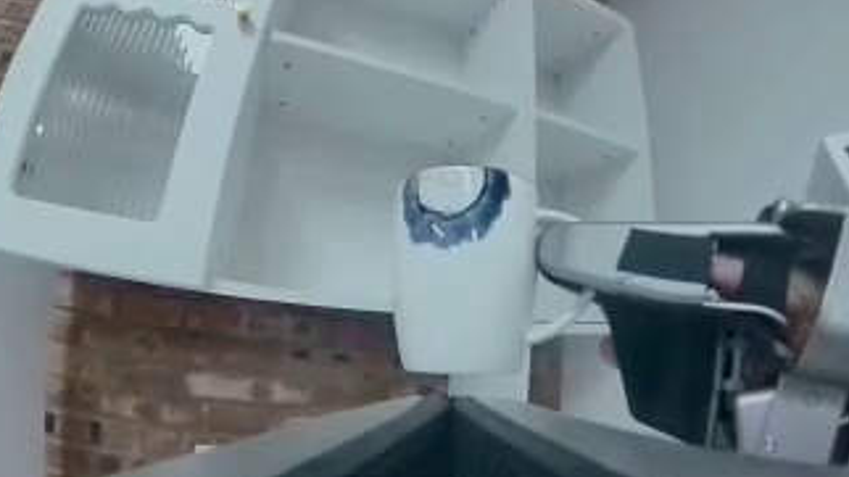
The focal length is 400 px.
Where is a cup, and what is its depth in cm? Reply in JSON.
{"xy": [460, 270], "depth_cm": 17.9}
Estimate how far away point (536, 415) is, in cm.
9.6
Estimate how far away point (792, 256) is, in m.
0.12
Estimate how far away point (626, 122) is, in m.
0.78
